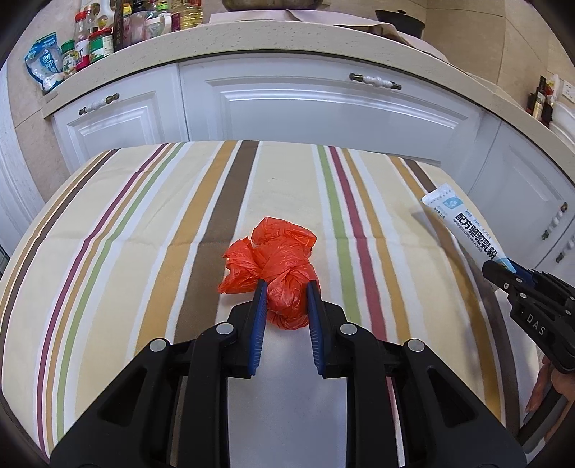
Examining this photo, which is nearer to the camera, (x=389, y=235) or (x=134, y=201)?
(x=389, y=235)

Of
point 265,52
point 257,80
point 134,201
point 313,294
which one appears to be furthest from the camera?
point 257,80

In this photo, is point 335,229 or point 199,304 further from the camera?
point 335,229

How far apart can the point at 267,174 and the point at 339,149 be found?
0.144m

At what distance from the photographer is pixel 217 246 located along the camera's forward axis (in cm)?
19.5

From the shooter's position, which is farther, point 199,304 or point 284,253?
point 199,304

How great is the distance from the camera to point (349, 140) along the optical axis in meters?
0.465

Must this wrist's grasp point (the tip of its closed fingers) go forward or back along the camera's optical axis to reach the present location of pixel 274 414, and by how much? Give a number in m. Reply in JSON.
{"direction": "back", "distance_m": 0.025}

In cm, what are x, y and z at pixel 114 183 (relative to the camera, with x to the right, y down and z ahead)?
(-27.5, -7.8, 26.4)

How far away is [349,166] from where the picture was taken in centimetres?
30.8

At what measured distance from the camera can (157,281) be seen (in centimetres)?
16.5

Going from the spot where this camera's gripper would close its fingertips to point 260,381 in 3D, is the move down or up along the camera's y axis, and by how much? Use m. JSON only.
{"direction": "down", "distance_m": 0.062}

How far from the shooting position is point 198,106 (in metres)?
0.370

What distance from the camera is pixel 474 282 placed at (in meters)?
0.173

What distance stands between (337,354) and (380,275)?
0.130 meters

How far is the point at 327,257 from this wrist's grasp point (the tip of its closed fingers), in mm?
73

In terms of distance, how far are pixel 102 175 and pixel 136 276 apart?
0.874 ft

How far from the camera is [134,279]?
16.3cm

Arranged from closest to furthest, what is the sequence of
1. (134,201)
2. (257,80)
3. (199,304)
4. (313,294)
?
(313,294)
(199,304)
(134,201)
(257,80)

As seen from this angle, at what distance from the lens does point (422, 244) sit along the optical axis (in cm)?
20.8

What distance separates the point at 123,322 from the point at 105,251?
0.307ft

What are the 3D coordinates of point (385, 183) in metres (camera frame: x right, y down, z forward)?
(0.134, -0.068, 0.283)

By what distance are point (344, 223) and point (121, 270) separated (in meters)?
0.230

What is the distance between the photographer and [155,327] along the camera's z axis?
0.137m

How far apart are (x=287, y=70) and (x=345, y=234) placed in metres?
0.335

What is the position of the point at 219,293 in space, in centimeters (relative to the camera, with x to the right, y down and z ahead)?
(-5.5, 4.8, 16.4)

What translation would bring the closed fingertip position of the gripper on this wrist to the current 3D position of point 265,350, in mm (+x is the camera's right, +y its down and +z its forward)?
(-16, 46, 6)
